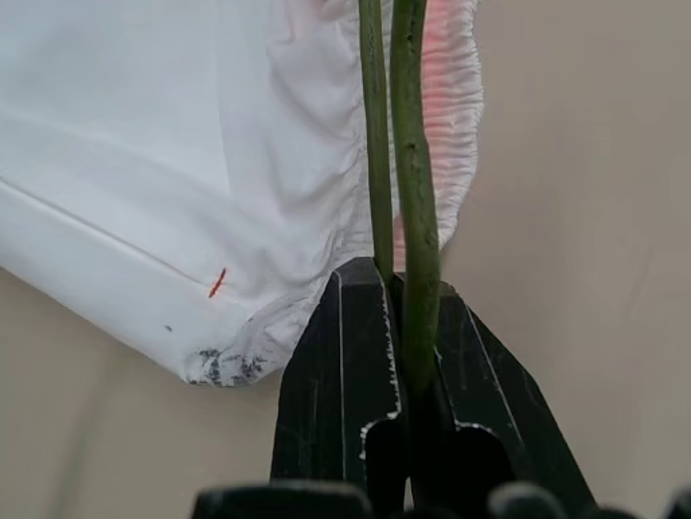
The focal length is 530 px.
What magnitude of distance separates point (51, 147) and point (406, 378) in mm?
147

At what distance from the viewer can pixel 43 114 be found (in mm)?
165

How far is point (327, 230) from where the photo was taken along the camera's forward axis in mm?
134

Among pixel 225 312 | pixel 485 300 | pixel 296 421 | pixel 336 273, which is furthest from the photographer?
pixel 485 300

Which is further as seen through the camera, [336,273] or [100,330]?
[100,330]

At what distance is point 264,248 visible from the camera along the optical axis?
0.452ft

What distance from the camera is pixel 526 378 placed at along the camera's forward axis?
6.6 cm

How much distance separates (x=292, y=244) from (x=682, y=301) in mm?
143

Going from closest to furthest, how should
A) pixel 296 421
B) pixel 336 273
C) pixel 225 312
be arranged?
pixel 296 421 → pixel 336 273 → pixel 225 312

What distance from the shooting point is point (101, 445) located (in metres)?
0.157

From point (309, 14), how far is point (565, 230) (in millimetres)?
107

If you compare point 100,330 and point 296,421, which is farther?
point 100,330

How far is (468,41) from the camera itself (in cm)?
13.8

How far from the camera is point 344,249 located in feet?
0.432

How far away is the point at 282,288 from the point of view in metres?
0.135

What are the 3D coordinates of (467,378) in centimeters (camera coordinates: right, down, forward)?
(1.5, 1.4, 6.4)

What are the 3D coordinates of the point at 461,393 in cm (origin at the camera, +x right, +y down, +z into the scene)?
(1.4, 1.6, 6.3)

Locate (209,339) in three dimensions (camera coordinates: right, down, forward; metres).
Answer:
(-0.034, 0.020, 0.133)

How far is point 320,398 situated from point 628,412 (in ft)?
0.523

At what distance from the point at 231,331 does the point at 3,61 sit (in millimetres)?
119

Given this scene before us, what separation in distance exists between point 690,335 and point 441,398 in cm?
16.6

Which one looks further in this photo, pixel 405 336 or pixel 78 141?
pixel 78 141

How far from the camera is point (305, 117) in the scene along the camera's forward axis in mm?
141
